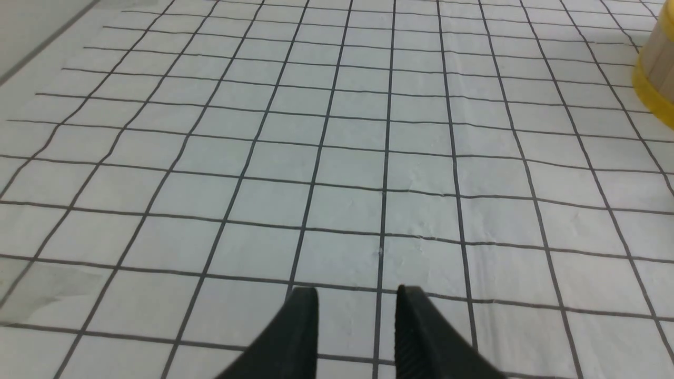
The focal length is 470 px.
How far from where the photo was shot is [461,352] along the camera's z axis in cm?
8.4

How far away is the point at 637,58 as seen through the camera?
46.3cm

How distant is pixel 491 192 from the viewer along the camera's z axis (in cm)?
32.0

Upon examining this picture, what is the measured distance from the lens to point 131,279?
261 mm

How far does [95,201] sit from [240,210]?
0.302ft

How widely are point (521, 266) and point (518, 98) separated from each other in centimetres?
18.4

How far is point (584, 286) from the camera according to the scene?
267 millimetres

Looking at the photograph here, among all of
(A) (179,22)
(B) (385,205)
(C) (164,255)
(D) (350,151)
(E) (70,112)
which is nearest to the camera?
(C) (164,255)

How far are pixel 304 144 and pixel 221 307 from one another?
143 mm

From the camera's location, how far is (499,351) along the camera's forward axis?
0.238 m

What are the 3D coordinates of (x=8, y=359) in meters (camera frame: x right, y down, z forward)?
(-0.159, 0.079, 0.227)

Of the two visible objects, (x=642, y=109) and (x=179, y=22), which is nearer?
(x=642, y=109)

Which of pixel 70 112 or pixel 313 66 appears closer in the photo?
pixel 70 112

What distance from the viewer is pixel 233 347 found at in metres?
0.235

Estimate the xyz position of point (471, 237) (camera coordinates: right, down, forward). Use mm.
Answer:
(80, 26, 291)

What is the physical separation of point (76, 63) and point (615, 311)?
0.450m

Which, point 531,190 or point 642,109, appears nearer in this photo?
point 531,190

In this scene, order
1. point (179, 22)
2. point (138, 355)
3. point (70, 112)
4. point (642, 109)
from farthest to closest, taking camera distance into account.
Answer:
point (179, 22)
point (642, 109)
point (70, 112)
point (138, 355)

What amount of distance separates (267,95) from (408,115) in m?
0.118

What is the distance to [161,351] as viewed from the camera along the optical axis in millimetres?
233

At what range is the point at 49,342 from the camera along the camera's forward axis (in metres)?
0.234

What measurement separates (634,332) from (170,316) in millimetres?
240

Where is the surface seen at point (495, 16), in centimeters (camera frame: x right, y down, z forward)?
(17.0, -19.6, 52.1)
